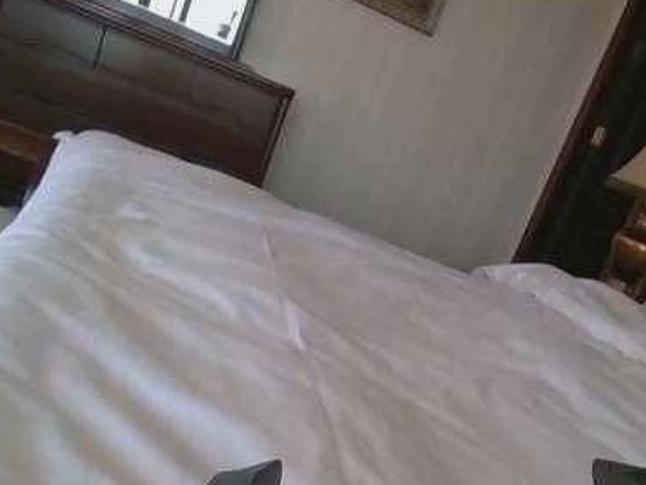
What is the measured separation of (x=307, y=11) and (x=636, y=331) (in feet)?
8.114

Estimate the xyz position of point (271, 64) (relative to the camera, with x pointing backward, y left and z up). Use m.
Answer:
(-3.438, 0.238, 0.844)

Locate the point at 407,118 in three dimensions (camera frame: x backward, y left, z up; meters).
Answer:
(-3.615, -0.448, 0.639)

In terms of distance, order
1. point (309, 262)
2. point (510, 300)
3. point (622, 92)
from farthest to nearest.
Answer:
1. point (622, 92)
2. point (510, 300)
3. point (309, 262)

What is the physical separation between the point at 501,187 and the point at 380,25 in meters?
1.088

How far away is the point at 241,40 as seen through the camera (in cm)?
334.9

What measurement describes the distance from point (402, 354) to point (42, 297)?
0.384 metres

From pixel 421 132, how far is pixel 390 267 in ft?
8.371

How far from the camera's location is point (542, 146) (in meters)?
3.790

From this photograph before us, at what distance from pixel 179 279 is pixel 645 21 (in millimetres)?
3538

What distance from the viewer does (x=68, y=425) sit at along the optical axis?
41.9 cm

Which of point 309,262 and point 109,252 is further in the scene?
point 309,262

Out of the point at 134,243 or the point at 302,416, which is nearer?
the point at 302,416

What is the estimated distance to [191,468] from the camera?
1.355ft

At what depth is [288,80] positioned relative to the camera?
11.382 feet

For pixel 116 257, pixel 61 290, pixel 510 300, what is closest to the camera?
pixel 61 290

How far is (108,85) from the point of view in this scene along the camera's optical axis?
287.8cm

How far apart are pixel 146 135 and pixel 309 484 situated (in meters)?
2.692

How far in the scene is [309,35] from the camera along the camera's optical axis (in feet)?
11.282

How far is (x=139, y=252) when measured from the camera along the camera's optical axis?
32.96 inches

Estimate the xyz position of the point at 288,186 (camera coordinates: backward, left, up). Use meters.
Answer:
(-3.587, 0.168, 0.280)

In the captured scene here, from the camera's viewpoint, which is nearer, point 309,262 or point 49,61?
point 309,262

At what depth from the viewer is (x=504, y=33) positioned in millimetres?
3603
